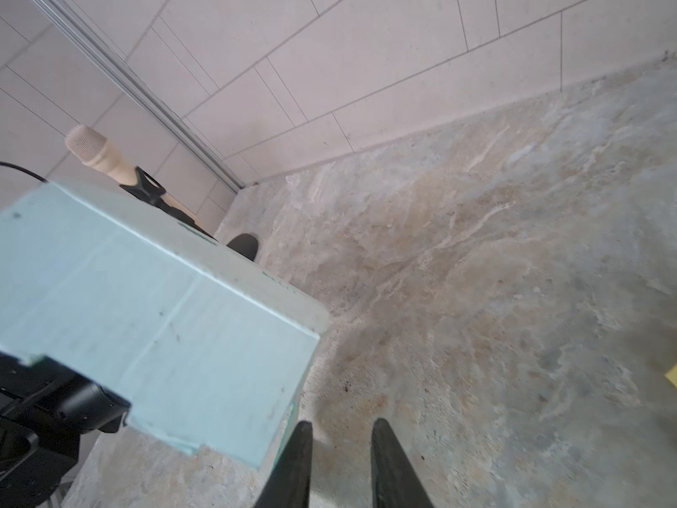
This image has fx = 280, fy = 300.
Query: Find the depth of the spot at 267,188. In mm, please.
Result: Depth: 706 mm.
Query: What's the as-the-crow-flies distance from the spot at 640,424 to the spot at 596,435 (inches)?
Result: Best guess: 1.0 in.
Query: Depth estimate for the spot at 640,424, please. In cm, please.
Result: Roughly 18.1 cm.
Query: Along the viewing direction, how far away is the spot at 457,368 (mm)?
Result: That's 259 mm.
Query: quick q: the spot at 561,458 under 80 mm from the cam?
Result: No.
